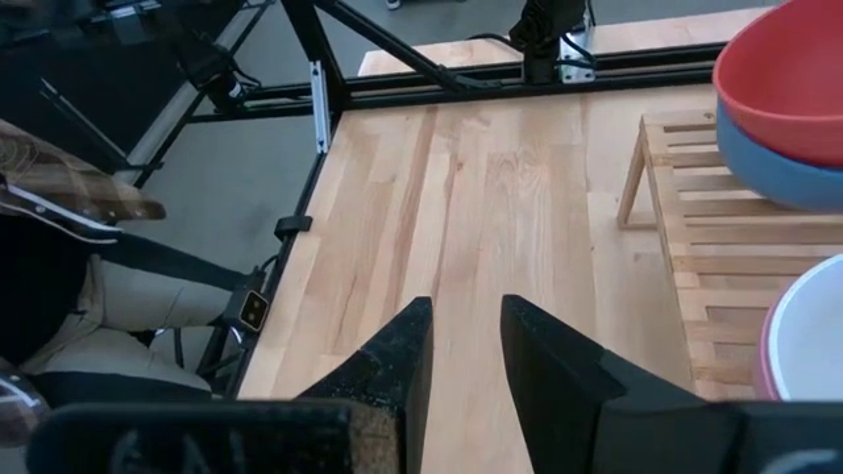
**Question:** Compared with panning right, does panning the camera left carry less or more chance of the blue bowl near (797, 184) blocking the middle of the view?
**Answer:** less

**Question:** If the left and right halves of the photo were swapped, would the part of the red bowl near (780, 61) end up in the left half?
**Answer:** yes

